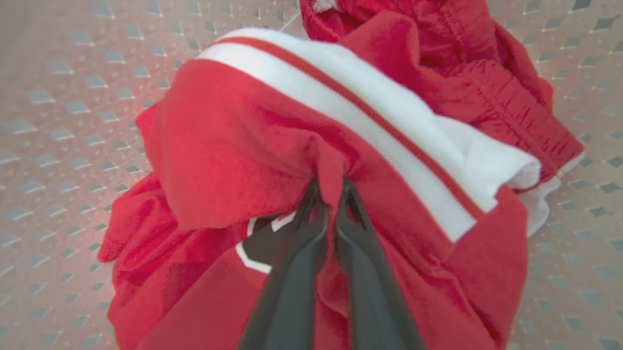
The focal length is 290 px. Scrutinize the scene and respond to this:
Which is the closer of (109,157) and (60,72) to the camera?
(60,72)

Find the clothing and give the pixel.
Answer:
(229, 139)

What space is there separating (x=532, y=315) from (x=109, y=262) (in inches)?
8.79

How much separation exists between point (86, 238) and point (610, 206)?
0.251m

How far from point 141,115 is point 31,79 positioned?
45 millimetres

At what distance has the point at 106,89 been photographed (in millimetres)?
110

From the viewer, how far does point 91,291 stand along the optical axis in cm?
14.6

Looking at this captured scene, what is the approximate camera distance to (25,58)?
82mm

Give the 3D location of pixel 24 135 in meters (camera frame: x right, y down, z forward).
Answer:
(-0.095, -0.013, 0.095)

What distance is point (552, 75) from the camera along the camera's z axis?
5.60 inches

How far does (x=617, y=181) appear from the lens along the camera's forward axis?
4.94 inches

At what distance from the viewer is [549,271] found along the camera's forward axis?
0.140 metres

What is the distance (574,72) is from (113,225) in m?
0.247

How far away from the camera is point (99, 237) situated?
0.149m

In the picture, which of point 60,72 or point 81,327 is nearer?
point 60,72

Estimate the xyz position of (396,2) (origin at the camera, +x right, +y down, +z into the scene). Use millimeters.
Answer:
(46, -94, 152)

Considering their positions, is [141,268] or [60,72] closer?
[60,72]

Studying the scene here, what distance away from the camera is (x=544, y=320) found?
0.131 meters
